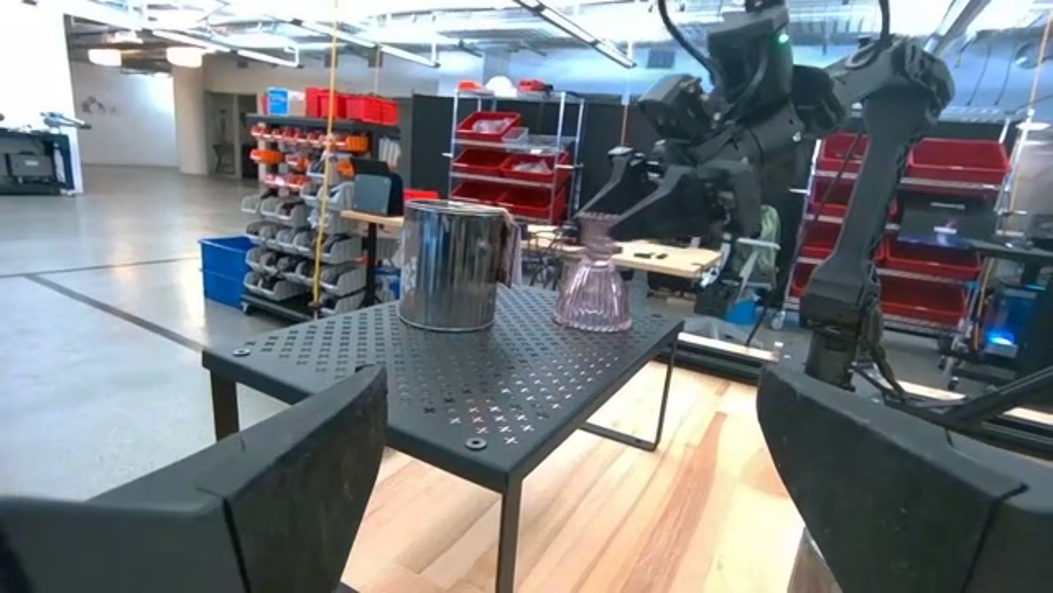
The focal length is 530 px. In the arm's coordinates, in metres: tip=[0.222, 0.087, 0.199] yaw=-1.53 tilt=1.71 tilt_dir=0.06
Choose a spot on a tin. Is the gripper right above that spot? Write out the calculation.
Tin: pixel (448, 269)
Spot straight below the gripper: below the picture
Gap right in the picture ~ -0.068 m
Gap up in the picture ~ 0.281 m
Picture right, in the arm's axes = (cos(yaw), sin(yaw)) = (cos(-1.53), sin(-1.53)) = (0.041, -0.999)
Picture up, in the arm's axes = (-sin(yaw), cos(yaw)) = (0.999, 0.041)
Move = gap right * picture right + gap up * picture up = -0.068 * (0.041, -0.999) + 0.281 * (0.999, 0.041) = (0.278, 0.079) m
Target = tip + move = (0.222, 0.087) + (0.278, 0.079) = (0.500, 0.166) m
Length of the move = sqrt(0.278**2 + 0.079**2) = 0.289 m
Lined up (within 0.02 m)? 0.289 >= 0.02, so no
